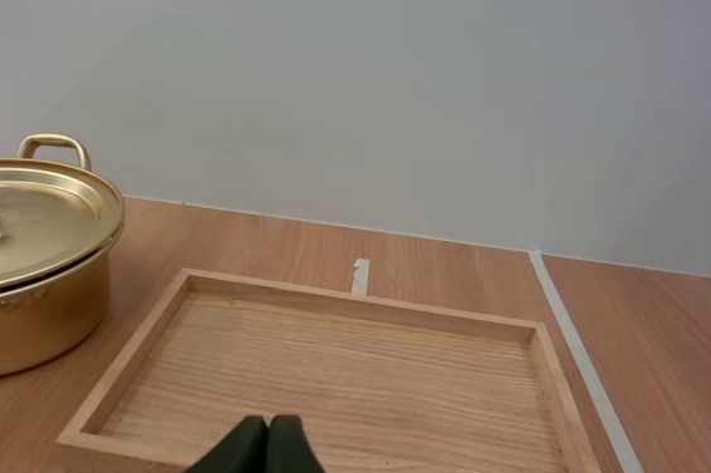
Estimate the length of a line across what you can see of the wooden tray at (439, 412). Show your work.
True span ≈ 26.0 cm
Edge pixels: (109, 367), (590, 450)
Span in the image = √((590 - 109)² + (450 - 367)²) = 488 px
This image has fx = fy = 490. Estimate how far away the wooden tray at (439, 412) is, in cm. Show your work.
Distance = focal length · true span / span in the image = 490 · 26.0 / 488 = 26.1 cm
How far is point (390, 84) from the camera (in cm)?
39.5
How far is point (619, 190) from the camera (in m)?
0.42
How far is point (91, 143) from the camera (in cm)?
46.4
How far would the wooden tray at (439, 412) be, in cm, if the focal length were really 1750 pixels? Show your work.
Distance = focal length · true span / span in the image = 1750 · 26.0 / 488 = 93.2 cm
